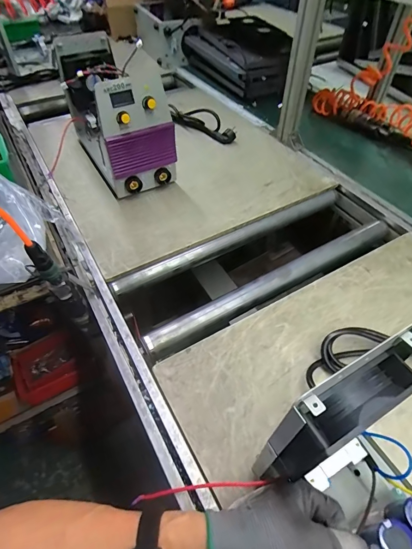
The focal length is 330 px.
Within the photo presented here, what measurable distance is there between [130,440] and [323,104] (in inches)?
49.30

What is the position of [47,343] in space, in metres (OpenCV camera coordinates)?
(-0.426, 0.184, 0.887)

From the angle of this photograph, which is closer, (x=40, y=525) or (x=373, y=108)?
(x=40, y=525)

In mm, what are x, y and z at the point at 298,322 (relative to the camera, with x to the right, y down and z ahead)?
(157, 82, 562)

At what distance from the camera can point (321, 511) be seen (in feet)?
1.069

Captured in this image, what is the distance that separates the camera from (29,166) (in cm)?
83.7

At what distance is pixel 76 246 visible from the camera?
2.216ft

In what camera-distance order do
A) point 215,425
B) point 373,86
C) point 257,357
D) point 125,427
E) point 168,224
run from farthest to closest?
point 125,427, point 373,86, point 168,224, point 257,357, point 215,425

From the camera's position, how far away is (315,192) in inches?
31.40

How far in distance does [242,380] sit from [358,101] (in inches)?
37.88

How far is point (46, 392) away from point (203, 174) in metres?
0.680

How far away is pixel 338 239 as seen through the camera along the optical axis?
718 mm

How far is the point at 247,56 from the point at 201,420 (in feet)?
3.415

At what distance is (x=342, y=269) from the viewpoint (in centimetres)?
64.2

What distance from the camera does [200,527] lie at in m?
0.309

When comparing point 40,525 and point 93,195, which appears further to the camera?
point 93,195

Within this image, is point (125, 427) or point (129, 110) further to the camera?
point (125, 427)

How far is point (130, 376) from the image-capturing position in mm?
501

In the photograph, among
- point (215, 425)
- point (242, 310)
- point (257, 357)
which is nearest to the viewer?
point (215, 425)

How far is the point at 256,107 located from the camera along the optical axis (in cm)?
111.6

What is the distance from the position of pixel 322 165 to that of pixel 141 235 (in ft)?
1.739

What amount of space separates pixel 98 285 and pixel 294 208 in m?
0.477

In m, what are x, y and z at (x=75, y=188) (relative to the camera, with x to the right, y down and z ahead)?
(-0.308, -0.203, 0.779)
